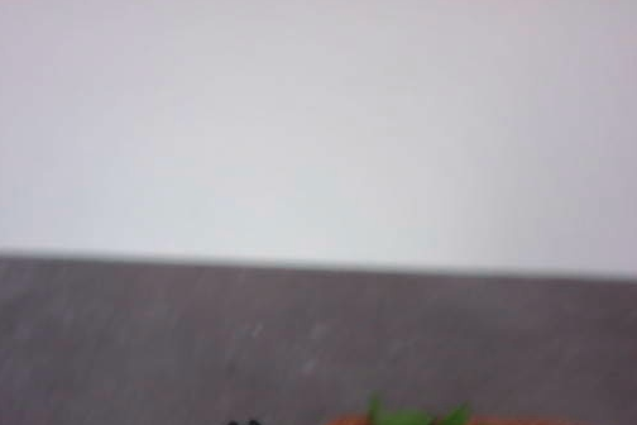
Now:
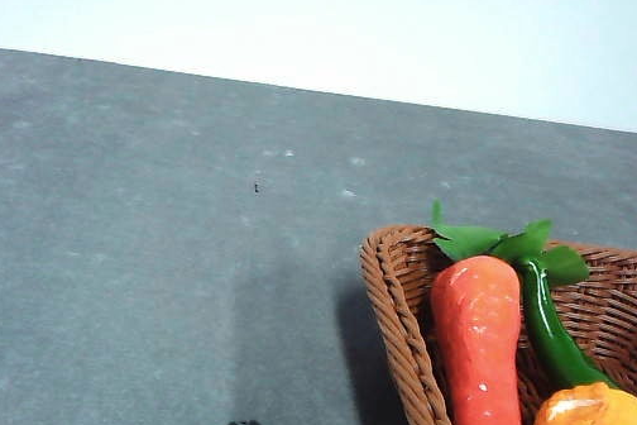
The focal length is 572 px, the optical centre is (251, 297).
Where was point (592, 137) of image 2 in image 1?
[523, 284]
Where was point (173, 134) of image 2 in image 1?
[157, 322]
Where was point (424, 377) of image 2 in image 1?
out of view
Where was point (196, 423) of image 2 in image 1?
out of view
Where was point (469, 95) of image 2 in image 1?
[411, 257]
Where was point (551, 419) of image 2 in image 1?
out of view
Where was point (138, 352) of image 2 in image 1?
out of view
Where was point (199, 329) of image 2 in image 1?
out of view
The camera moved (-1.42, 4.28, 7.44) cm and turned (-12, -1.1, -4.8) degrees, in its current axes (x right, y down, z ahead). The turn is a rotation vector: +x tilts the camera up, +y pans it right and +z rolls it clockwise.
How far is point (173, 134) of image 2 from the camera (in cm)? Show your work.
Match in image 1: (157, 322)
Lens distortion: small
With the camera's turn undone = (157, 322) rotated by (12, 1.1, 4.8) degrees = (170, 194)
Parallax in y = 194 - 134 = 60 px
Pixels from centre = 194 - 297 = -103 px
Depth = (focal length × move down - pixels from centre × move ahead) / parallax = (572 × 4.28 - (-103) × 7.44) / 60 = (2448.16 - (-766.32)) / 60 = 3214.48 / 60 = 53.6 cm
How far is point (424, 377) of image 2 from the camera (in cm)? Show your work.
Match in image 1: out of view, so can't triangulate
Estimated depth ≈ 21.7 cm
